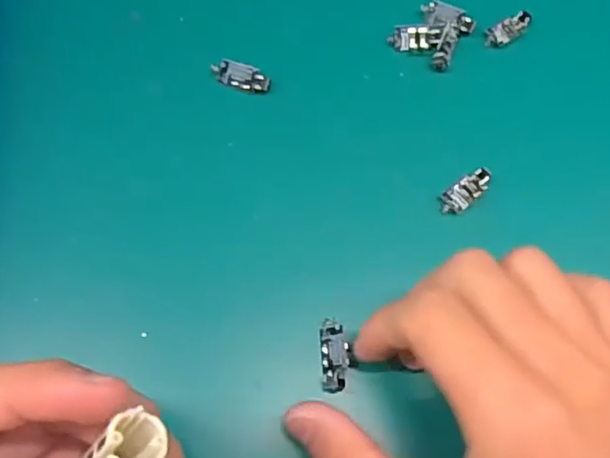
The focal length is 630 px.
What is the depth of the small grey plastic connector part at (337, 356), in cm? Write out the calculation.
Edges: (333, 320), (337, 392)
True size ≈ 2.7 cm
Size in the image = √((337 - 333)² + (392 - 320)²) = 72 px
Depth = focal length · true size / size in the image = 630 · 2.7 / 72 = 23.6 cm
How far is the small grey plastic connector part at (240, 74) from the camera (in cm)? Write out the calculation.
Edges: (210, 68), (270, 84)
True size ≈ 2.8 cm
Size in the image = √((270 - 210)² + (84 - 68)²) = 62 px
Depth = focal length · true size / size in the image = 630 · 2.8 / 62 = 28.5 cm
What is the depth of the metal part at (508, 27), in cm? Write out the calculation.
Edges: (486, 43), (531, 16)
True size ≈ 2.5 cm
Size in the image = √((531 - 486)² + (43 - 16)²) = 52 px
Depth = focal length · true size / size in the image = 630 · 2.5 / 52 = 30.3 cm
